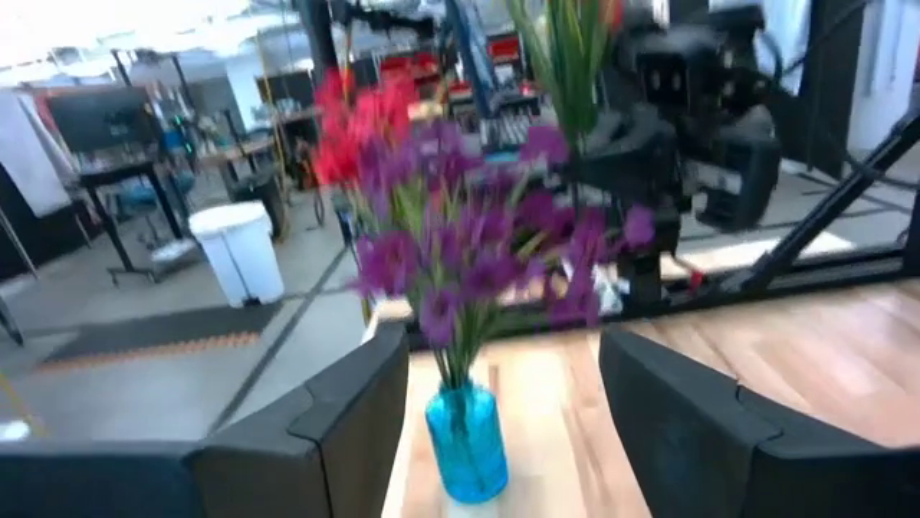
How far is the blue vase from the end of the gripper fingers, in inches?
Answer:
I'd put it at 11.6 inches.
